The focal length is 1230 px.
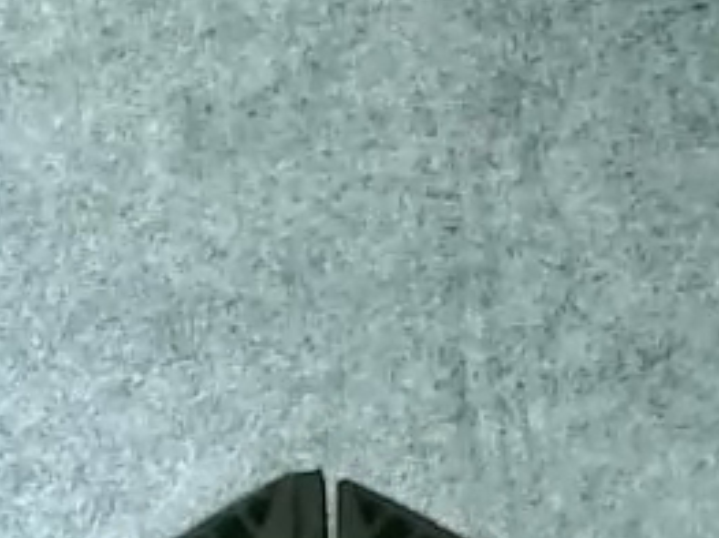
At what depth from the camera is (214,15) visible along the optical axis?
280mm

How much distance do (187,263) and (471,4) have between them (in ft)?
0.284

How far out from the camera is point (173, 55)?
283mm

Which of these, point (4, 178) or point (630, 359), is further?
point (4, 178)

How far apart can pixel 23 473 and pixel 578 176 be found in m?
0.148

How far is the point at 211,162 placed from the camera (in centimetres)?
28.1

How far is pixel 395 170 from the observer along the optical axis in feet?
0.893

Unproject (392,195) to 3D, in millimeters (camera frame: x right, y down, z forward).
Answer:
(7, -16, 273)

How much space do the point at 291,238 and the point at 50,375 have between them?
67mm

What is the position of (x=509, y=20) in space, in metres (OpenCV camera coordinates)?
(0.032, -0.053, 0.266)

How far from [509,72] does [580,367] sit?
66 millimetres

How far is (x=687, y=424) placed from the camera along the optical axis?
26.1cm

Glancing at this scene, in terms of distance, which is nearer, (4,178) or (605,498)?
(605,498)

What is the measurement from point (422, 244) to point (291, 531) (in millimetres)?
154

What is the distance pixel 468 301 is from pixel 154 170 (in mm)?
78

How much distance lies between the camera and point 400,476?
27.5 centimetres

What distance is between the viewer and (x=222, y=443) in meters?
0.284

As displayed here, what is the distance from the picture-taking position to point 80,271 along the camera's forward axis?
290 mm

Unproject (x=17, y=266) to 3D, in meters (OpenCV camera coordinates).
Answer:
(-0.080, -0.001, 0.293)

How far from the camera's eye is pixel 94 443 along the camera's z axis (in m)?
0.291
